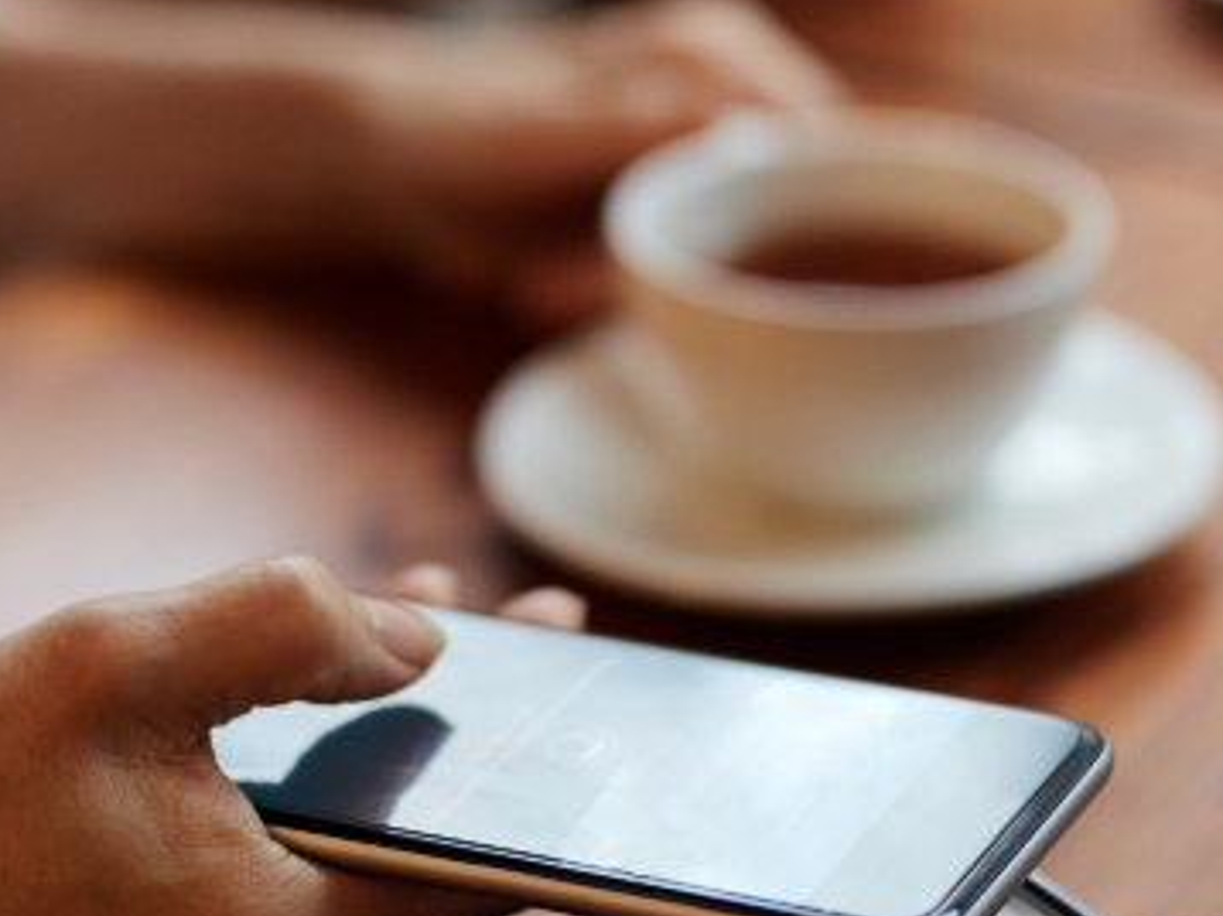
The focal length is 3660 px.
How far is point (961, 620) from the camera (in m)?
0.702
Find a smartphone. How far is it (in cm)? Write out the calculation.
Location: (678, 791)
Edge pixels: (213, 750), (1060, 825)
Span in pixels = √((1060 - 213)² + (825 - 750)²) = 850 px
Physical span ≈ 12.9 cm
Depth = focal length × physical span / span in pixels = 3660 × 12.9 / 850 = 55.5 cm
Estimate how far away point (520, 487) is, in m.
0.719
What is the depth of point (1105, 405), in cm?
76.0
